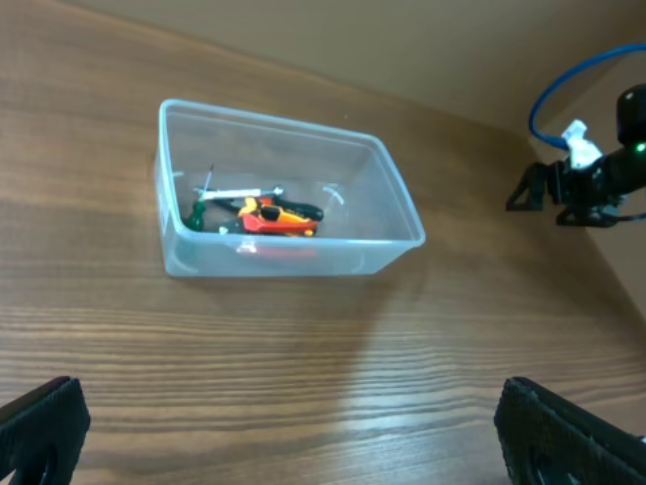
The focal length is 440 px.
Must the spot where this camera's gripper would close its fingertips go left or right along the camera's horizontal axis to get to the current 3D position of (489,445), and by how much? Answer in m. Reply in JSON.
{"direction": "right", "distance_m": 0.207}

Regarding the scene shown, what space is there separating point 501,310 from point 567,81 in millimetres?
634

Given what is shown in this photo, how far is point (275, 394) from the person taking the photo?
0.443 metres

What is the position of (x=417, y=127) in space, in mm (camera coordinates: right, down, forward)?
(193, -236, 908)

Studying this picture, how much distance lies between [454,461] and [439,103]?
2.446 feet

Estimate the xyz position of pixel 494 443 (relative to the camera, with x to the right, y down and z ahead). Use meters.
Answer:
(0.209, 0.246, 0.543)

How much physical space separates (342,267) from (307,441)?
0.201 m

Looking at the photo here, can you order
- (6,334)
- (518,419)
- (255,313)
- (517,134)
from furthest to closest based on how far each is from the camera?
(517,134) → (255,313) → (6,334) → (518,419)

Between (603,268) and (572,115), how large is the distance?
1.266ft

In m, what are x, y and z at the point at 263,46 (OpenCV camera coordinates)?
(-0.107, -0.349, 0.771)

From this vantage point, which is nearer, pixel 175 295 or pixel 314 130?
pixel 175 295

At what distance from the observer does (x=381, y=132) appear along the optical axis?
32.76 inches

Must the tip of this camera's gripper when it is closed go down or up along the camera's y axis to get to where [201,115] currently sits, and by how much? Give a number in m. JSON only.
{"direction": "up", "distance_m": 0.179}

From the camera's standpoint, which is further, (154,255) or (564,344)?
(564,344)

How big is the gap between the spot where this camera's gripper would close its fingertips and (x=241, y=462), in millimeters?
347

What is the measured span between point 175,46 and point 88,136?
0.262 meters

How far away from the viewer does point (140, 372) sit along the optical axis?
1.286 feet

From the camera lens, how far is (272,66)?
2.574ft

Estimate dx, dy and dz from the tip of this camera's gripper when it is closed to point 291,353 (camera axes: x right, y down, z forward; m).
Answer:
(-0.028, 0.088, 0.384)

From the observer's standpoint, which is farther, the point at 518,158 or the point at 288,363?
the point at 518,158

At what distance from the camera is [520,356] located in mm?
658

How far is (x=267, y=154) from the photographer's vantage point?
0.577 m

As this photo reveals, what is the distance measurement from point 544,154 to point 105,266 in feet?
3.515

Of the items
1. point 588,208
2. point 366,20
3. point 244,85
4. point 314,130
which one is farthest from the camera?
point 366,20

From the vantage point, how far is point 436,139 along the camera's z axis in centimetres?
91.9

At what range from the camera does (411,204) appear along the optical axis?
56.6 cm

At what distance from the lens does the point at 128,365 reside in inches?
15.35
